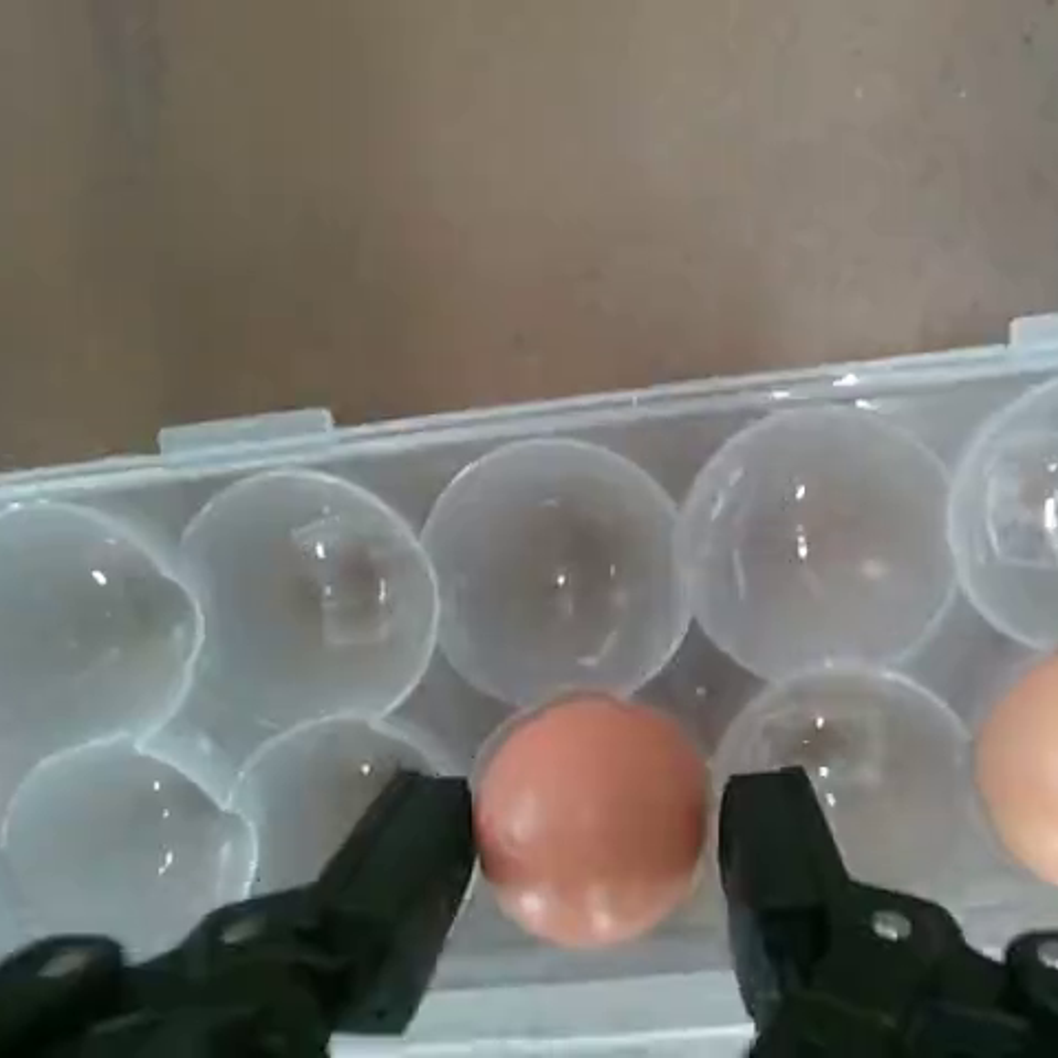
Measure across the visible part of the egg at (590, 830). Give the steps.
Physical size ≈ 3.7 cm
Opposite edges: (590, 693), (590, 946)
Size in pixels = 946 - 693 = 253 px
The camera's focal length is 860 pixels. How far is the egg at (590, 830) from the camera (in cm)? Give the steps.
Depth = focal length × physical size / size in pixels = 860 × 3.7 / 253 = 12.6 cm
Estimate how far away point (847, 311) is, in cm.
17.0
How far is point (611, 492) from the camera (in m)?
0.154
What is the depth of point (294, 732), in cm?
16.9
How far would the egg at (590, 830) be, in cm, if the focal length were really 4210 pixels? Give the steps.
Depth = focal length × physical size / size in pixels = 4210 × 3.7 / 253 = 61.6 cm
